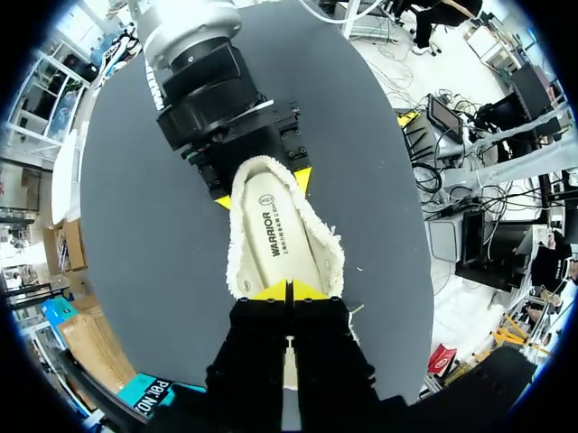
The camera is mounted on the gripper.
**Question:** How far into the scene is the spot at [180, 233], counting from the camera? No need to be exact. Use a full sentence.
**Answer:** The spot at [180, 233] lies at roughly 24 cm from the camera.

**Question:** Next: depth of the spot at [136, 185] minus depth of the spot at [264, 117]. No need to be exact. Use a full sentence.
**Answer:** Relative to the spot at [264, 117], the spot at [136, 185] is further back by 9 cm.

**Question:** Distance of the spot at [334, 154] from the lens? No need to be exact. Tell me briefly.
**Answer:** The spot at [334, 154] sits 24 cm from the camera.

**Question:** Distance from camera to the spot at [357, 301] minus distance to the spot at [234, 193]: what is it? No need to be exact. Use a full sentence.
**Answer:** In this image, the spot at [357, 301] is behind the spot at [234, 193] by roughly 4 cm.

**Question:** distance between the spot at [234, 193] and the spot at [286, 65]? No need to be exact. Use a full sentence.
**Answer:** In the real scene, the spot at [234, 193] and the spot at [286, 65] are separated by 23 cm, point to point.

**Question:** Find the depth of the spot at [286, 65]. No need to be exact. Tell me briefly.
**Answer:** The scene depth at the spot at [286, 65] is 24 cm.

